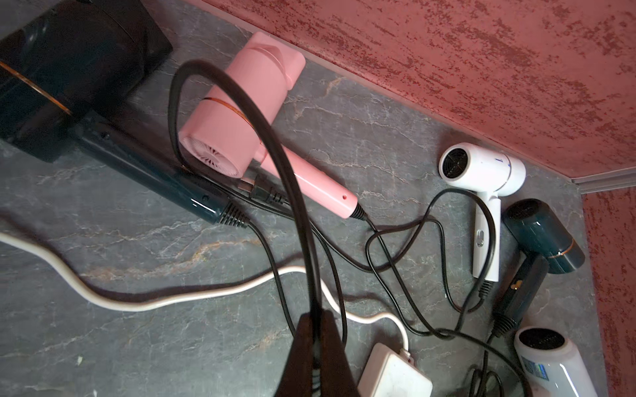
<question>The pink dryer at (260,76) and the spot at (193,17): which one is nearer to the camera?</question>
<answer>The pink dryer at (260,76).</answer>
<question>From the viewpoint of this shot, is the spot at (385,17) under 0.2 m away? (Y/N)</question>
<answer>N.</answer>
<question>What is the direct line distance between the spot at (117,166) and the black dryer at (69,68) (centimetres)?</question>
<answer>Around 7.4 cm.</answer>
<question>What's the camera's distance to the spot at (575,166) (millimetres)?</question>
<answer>Around 538 mm.</answer>
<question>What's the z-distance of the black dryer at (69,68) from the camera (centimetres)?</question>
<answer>Around 17.3 cm.</answer>
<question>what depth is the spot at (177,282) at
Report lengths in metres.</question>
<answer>Around 0.222 m.</answer>
